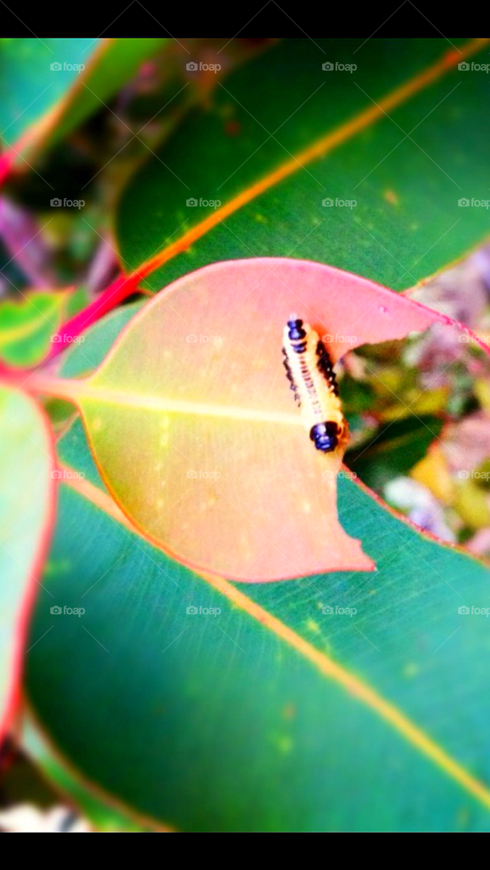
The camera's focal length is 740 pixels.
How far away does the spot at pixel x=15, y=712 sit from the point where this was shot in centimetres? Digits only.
9.7
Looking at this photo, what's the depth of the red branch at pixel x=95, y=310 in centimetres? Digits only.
10.6
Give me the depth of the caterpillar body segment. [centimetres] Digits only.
10.1
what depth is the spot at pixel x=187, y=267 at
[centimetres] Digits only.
10.6
